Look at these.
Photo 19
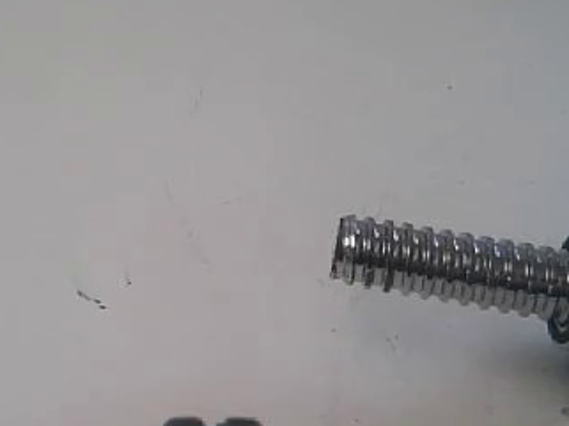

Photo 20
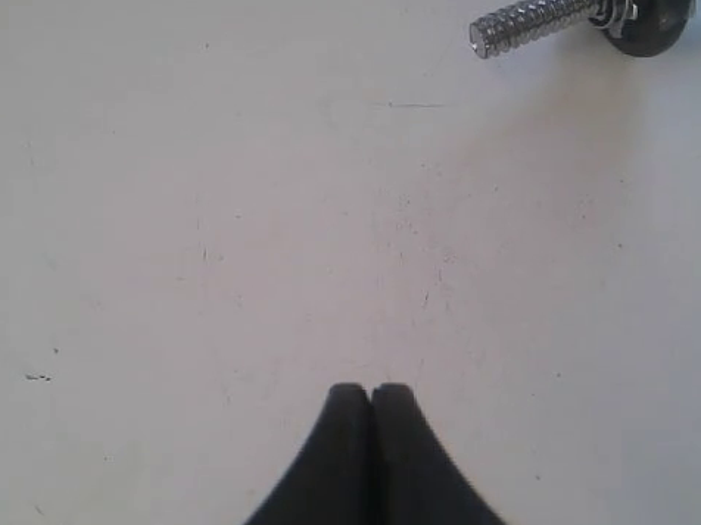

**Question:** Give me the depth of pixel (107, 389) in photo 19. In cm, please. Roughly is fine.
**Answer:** 26

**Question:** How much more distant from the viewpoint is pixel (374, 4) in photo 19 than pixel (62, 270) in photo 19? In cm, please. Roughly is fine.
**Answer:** 21

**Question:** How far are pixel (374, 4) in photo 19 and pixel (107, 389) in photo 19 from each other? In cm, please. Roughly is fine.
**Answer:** 31

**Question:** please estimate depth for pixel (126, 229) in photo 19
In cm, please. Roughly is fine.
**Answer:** 32

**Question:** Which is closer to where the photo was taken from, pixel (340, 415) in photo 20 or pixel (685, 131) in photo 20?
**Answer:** pixel (340, 415) in photo 20

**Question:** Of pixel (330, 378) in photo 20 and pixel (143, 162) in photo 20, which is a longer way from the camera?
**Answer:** pixel (143, 162) in photo 20

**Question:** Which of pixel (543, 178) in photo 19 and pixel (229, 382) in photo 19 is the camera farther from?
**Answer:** pixel (543, 178) in photo 19

